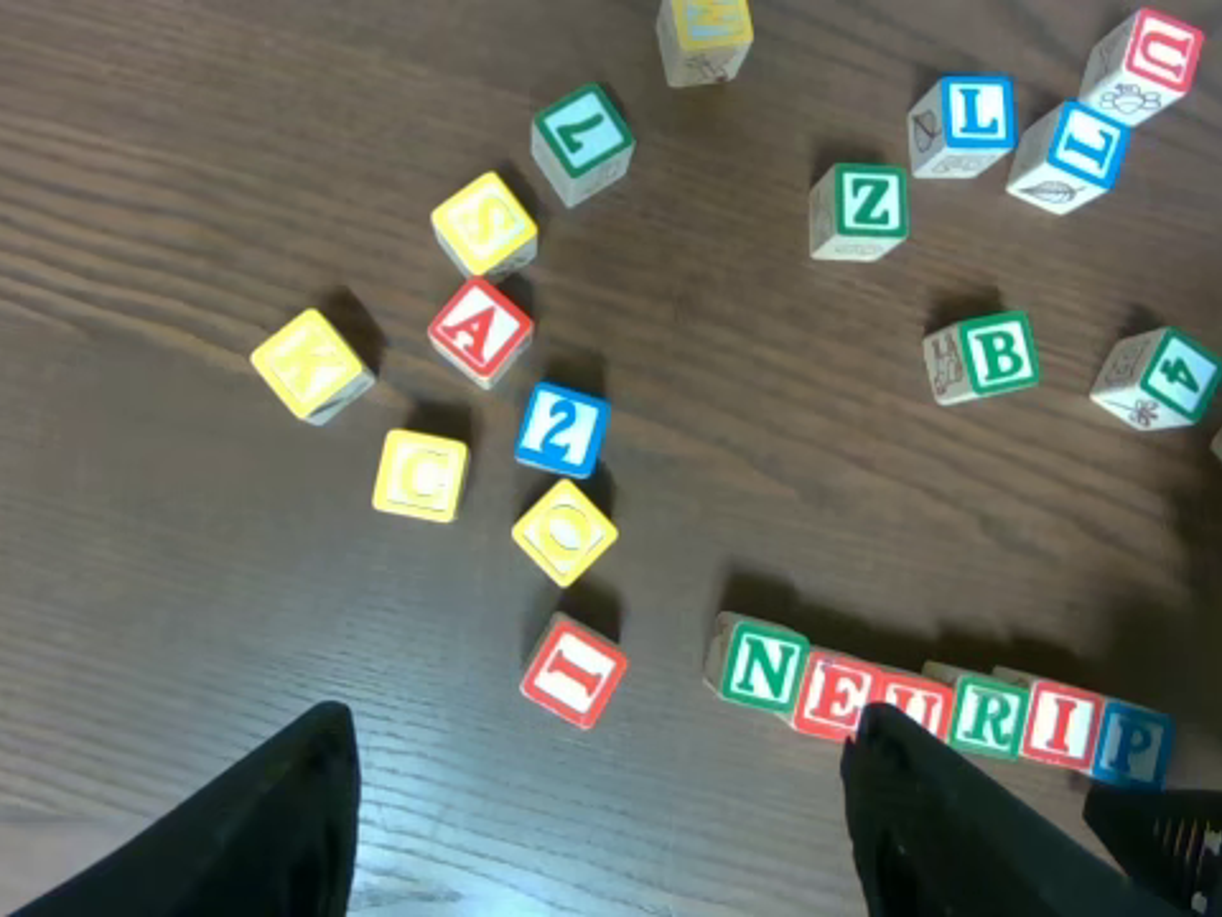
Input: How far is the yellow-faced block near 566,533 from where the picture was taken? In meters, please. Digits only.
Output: 0.308
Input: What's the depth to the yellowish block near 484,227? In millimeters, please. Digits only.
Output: 311
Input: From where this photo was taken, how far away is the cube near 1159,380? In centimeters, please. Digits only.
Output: 33.1
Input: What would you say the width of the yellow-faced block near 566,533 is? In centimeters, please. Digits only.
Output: 3.0
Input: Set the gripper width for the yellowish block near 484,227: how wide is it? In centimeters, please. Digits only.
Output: 3.2
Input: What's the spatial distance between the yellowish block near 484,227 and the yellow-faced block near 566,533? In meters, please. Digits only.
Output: 0.119
